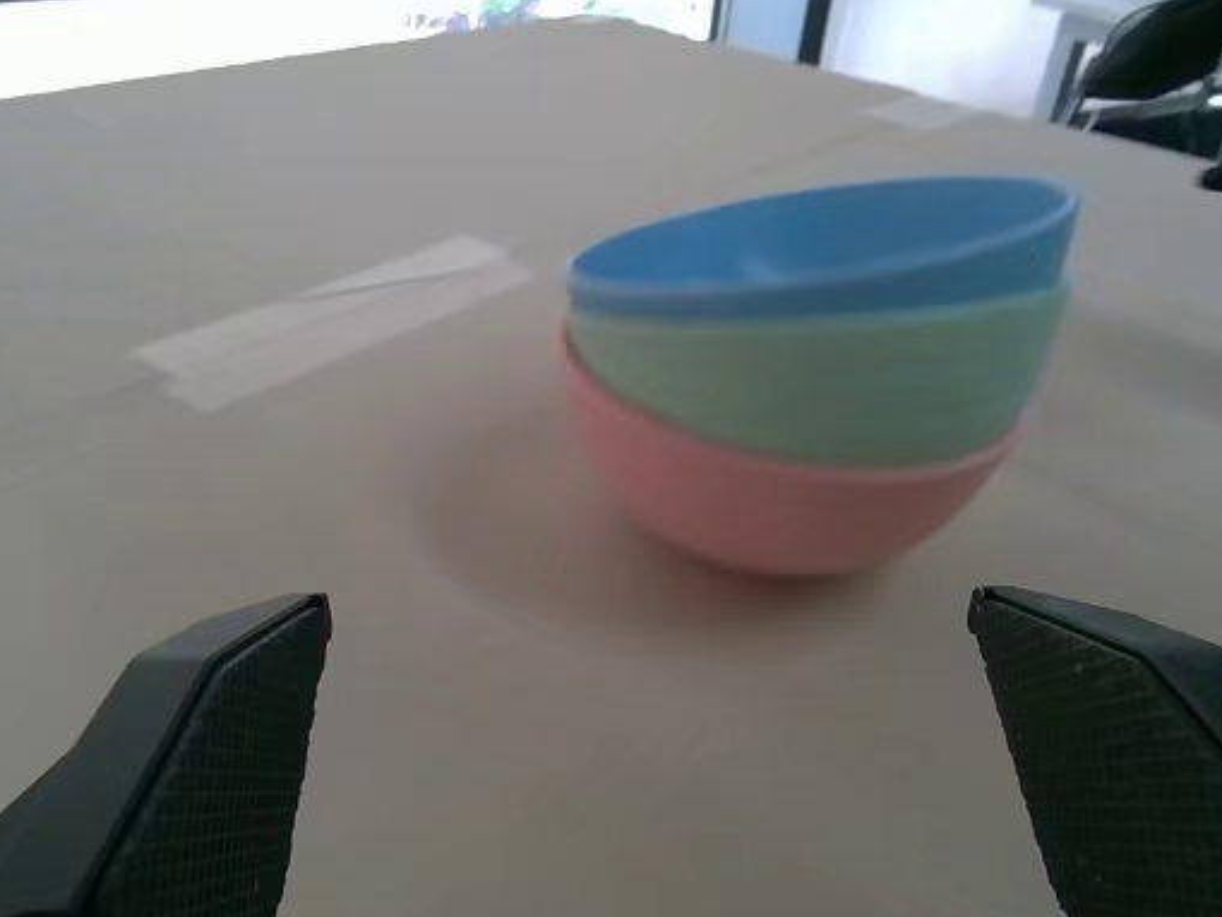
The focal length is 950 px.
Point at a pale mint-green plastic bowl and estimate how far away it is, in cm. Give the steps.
Position in the image: (906, 390)
Edges: (621, 394), (1041, 373)
Apparent span = sqrt((1041 - 621)^2 + (394 - 373)^2) = 421 px
Physical span ≈ 10.4 cm
Distance from the camera = focal length * physical span / apparent span = 950 * 10.4 / 421 = 23.5 cm
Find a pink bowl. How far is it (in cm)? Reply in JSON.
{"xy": [659, 462], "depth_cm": 24.7}
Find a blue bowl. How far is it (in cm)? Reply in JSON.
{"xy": [1002, 258], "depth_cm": 21.2}
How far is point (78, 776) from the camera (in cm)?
6.4
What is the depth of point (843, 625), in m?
0.256
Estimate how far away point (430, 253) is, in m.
0.455
